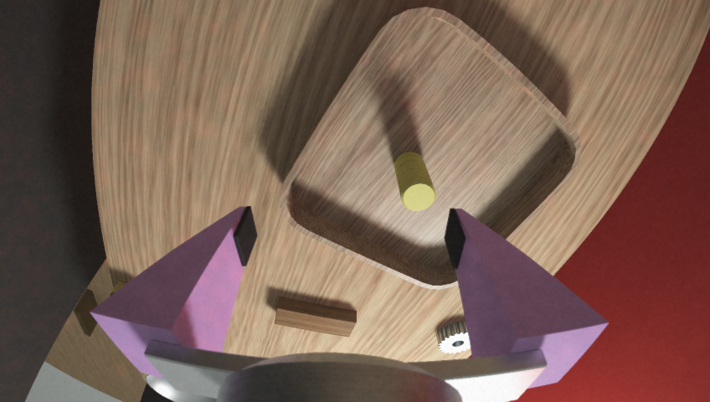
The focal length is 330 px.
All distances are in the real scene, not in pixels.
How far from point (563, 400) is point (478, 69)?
62.1 cm

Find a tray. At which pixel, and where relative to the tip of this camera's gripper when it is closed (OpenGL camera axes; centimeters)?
[439, 121], offset (6.3, 6.7, -8.9)

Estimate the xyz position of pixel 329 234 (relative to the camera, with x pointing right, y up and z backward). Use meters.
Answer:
(-0.021, -0.027, -0.265)

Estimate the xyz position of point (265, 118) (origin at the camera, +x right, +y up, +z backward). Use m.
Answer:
(-0.065, 0.061, -0.232)

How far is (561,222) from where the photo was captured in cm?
28.7

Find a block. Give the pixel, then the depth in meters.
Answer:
[315,316], 0.335 meters

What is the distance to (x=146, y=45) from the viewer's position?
0.637 feet

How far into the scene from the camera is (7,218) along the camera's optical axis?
0.314 metres

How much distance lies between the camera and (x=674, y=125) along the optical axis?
38.9 centimetres

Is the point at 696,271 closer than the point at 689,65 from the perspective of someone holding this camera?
No

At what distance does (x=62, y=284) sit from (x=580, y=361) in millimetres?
1073

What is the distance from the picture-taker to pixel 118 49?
0.633 ft

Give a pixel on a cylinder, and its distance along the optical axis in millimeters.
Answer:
(414,182), 208 millimeters

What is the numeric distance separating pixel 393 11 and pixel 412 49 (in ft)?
0.095

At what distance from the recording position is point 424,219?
0.919 feet

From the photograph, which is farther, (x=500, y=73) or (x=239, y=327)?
(x=239, y=327)

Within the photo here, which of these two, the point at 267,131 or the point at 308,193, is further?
the point at 308,193

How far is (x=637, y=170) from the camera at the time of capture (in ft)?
1.531

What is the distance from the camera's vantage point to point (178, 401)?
0.495m

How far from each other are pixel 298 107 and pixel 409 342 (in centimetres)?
31.9

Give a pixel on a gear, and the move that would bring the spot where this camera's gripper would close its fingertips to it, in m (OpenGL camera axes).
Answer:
[452,335], offset (0.118, -0.151, -0.219)
